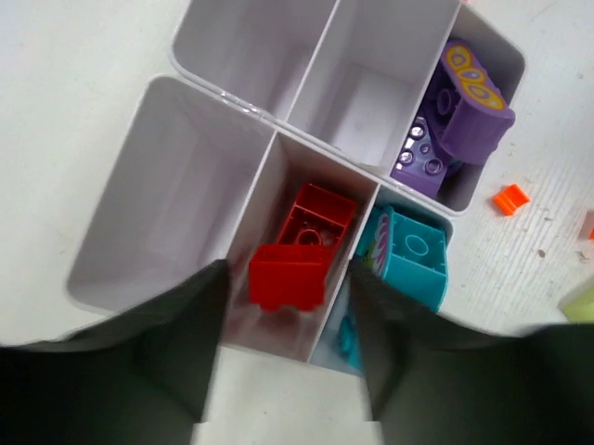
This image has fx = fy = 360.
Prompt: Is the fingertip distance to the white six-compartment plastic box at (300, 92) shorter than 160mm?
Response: Yep

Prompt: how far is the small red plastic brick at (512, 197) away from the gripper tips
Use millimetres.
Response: About 186mm.

